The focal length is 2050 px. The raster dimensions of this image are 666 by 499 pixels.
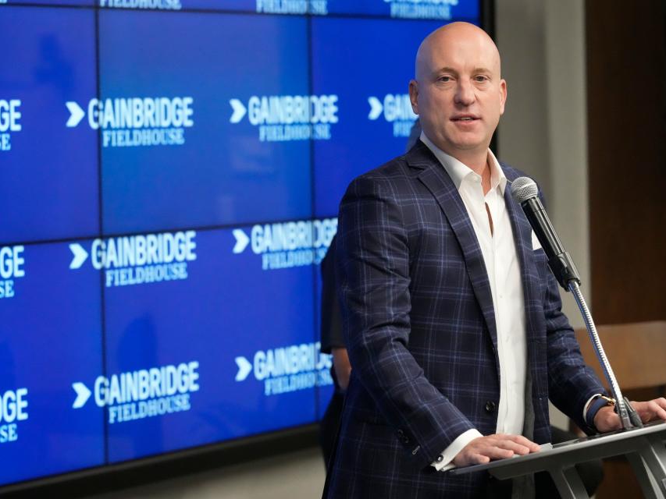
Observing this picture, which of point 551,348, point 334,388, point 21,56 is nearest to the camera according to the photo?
point 551,348

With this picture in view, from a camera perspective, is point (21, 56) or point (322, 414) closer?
point (21, 56)

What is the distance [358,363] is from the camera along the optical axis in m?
3.46

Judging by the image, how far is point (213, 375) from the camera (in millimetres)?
6094

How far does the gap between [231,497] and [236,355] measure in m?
0.56

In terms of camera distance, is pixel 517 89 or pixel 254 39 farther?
pixel 517 89

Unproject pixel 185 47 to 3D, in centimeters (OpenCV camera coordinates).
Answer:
(-43, -58, 592)

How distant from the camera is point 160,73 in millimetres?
5841

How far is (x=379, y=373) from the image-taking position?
11.1ft

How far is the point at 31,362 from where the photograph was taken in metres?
5.42

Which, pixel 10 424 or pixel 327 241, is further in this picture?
pixel 327 241

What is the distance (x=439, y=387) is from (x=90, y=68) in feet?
7.44

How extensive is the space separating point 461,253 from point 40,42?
2114 mm

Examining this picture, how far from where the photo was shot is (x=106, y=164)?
5.68m

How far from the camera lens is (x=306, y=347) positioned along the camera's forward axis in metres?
6.50

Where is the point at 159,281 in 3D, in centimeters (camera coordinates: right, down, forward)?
(-50, 9, 589)

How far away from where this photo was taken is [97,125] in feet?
18.5

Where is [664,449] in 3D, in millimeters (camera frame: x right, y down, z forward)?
(546, 330, 3376)

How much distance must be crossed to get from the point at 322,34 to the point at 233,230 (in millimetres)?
776

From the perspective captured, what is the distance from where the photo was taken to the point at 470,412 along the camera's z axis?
3.62 metres

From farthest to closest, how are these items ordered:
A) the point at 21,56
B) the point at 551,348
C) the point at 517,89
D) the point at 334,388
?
the point at 517,89
the point at 334,388
the point at 21,56
the point at 551,348

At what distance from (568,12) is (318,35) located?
6.31ft

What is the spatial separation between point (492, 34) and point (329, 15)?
96 centimetres
